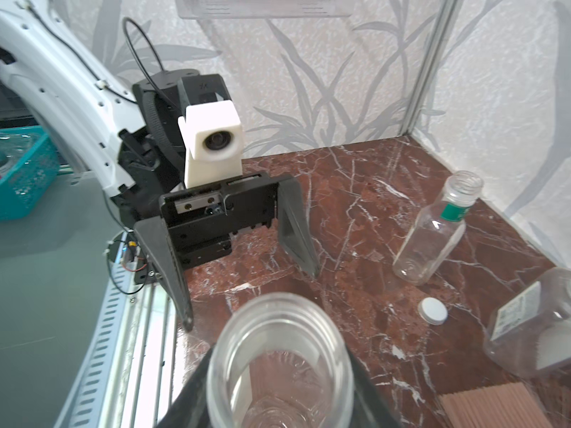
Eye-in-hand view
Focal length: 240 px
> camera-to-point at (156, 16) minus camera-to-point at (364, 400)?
0.458 meters
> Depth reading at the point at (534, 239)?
0.541 meters
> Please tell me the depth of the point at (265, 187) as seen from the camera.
0.215 meters
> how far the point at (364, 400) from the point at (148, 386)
0.396 meters
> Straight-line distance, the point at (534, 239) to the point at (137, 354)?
0.805 meters
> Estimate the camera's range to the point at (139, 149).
0.273 meters
